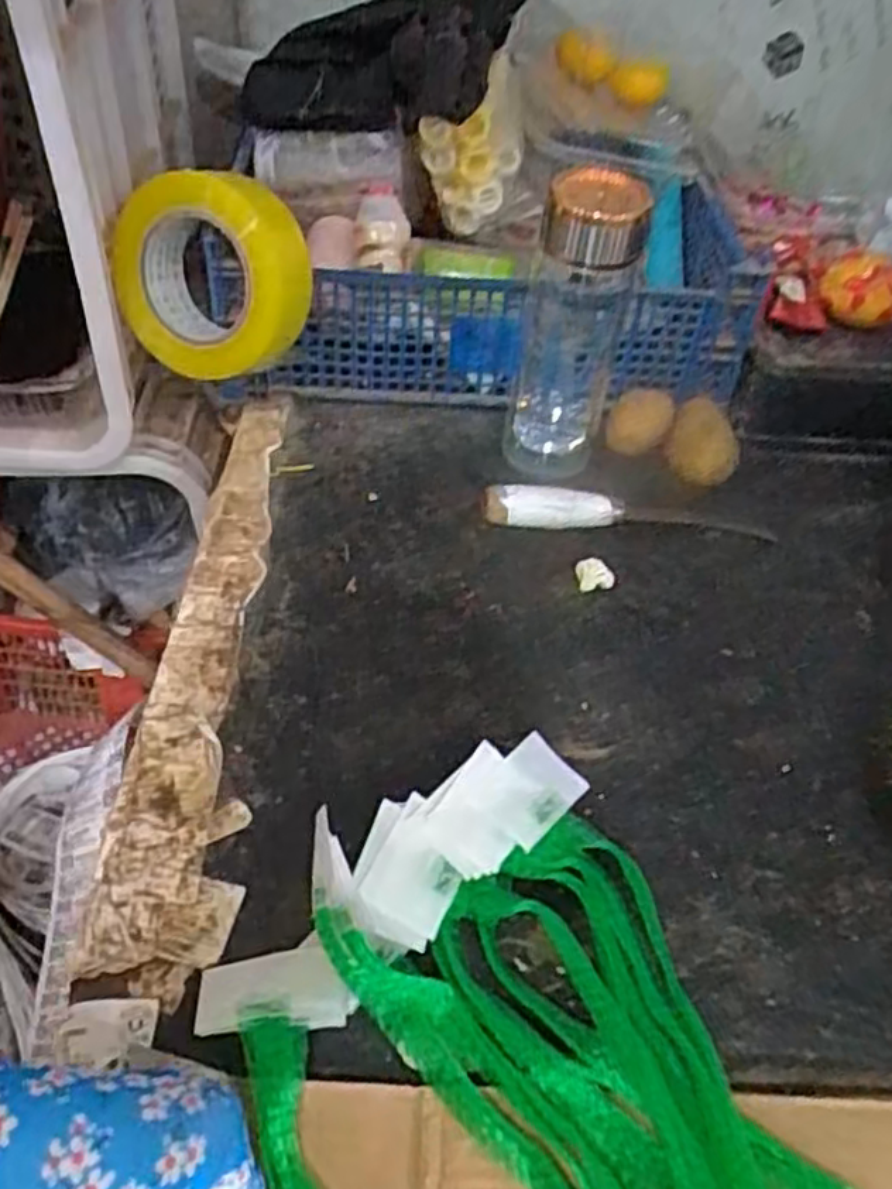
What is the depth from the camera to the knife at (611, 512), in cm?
60.2
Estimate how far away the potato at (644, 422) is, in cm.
65.3
